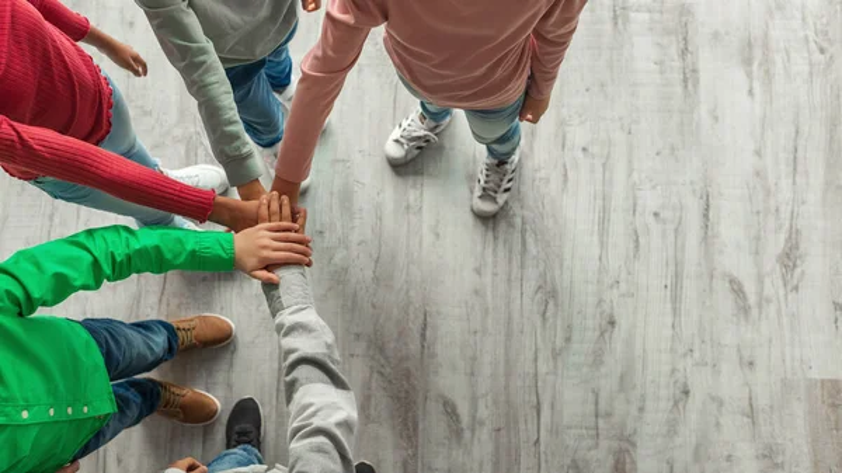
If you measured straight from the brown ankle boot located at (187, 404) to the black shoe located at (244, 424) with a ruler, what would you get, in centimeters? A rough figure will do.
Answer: 20 centimeters
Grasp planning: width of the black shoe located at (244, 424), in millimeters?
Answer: 117 millimeters
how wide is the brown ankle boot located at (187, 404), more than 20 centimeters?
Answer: no
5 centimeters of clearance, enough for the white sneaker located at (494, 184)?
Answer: no
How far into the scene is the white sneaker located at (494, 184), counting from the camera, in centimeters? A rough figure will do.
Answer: 389 centimeters
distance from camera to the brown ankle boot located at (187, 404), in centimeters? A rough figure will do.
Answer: 370 centimeters
